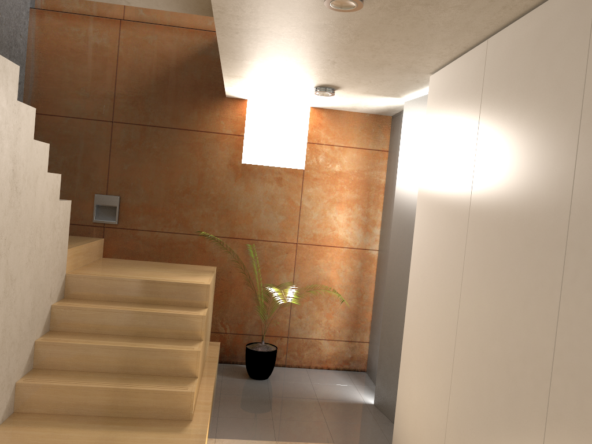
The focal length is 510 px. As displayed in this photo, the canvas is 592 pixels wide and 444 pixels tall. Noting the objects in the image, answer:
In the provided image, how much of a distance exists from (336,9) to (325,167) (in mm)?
2661

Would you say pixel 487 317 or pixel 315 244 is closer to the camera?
pixel 487 317

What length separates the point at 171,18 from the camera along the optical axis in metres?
4.82

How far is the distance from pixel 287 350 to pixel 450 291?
101 inches

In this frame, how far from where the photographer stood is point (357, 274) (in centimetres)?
502

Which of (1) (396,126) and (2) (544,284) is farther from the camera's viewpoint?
(1) (396,126)

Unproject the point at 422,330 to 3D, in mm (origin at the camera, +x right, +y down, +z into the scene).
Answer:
(764, 653, 3088)

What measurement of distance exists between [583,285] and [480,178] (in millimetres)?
916

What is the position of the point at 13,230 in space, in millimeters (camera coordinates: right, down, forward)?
(-1556, 46, 2820)

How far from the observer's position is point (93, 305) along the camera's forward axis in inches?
143

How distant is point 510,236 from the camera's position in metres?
2.19

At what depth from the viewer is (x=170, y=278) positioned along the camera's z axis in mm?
3984

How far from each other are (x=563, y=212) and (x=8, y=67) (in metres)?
2.64

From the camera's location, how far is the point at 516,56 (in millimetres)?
2276

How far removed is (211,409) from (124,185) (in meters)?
2.25

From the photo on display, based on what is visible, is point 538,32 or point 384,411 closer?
point 538,32

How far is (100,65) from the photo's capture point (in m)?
4.67

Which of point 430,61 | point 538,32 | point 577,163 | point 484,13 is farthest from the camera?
point 430,61

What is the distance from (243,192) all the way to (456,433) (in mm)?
2980

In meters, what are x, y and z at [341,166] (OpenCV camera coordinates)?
(0.44, -0.53, 4.95)

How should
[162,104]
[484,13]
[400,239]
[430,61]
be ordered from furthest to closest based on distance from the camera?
[162,104], [400,239], [430,61], [484,13]

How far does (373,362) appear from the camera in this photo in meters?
4.85

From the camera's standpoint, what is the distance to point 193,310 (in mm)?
3770
